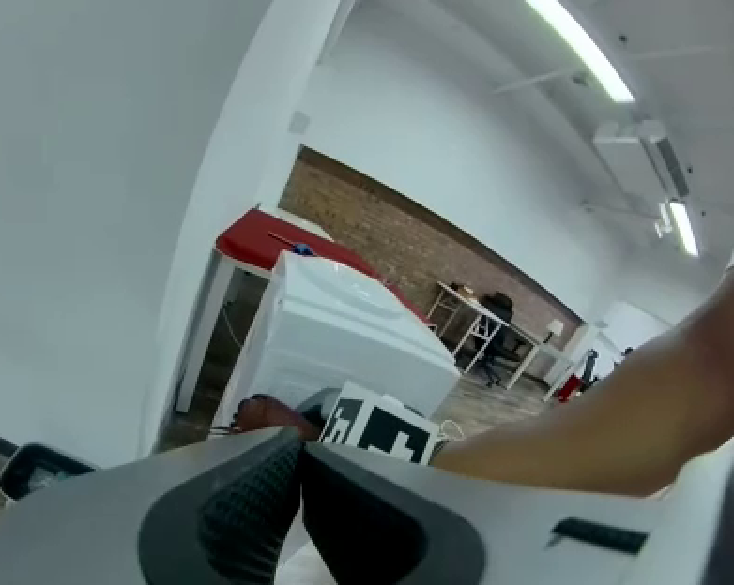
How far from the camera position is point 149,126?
27.7 cm

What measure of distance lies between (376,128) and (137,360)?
283.1 cm

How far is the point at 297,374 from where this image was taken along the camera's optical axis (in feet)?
1.066

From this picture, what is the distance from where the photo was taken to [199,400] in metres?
1.036

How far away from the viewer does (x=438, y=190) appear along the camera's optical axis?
9.755 ft

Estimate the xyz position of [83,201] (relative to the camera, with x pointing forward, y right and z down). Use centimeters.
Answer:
(27.4, -39.8, -14.3)

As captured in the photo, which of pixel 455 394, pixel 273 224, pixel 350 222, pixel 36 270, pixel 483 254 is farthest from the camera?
pixel 483 254

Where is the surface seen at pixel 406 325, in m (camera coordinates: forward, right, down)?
(0.436, 0.060, 0.049)

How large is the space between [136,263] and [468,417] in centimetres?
249.7

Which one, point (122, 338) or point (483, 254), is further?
point (483, 254)

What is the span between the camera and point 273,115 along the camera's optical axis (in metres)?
0.892

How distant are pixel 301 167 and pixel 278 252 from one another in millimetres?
2048

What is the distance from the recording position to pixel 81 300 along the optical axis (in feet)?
1.041

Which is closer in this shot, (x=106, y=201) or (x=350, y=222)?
(x=106, y=201)

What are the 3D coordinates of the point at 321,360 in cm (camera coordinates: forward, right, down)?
(32.8, -5.2, 8.2)

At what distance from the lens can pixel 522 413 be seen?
2.921m

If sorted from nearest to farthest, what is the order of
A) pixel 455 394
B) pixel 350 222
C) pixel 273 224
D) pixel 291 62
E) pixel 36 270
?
1. pixel 36 270
2. pixel 291 62
3. pixel 273 224
4. pixel 455 394
5. pixel 350 222

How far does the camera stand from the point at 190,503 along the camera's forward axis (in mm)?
46

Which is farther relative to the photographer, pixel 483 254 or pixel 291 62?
pixel 483 254

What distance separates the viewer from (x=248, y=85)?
0.377 metres

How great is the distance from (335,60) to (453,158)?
59.33 inches

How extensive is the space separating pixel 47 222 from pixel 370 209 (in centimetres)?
283.7

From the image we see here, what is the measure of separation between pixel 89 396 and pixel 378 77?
3.129 metres
